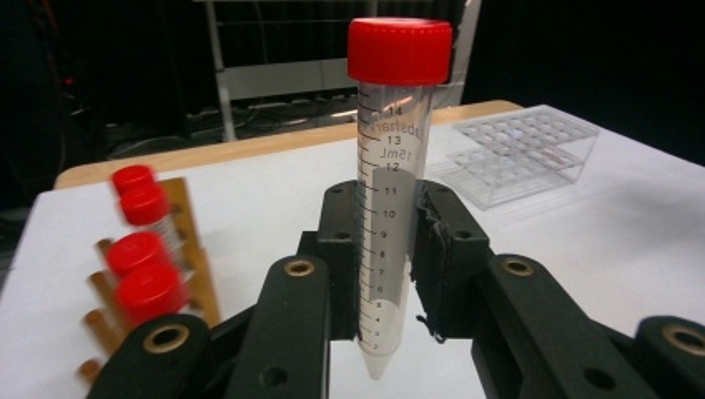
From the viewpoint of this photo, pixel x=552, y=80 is 1.19 m away.
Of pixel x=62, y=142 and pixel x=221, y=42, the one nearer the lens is pixel x=62, y=142.
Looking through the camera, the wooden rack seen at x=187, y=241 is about 0.21 m away.
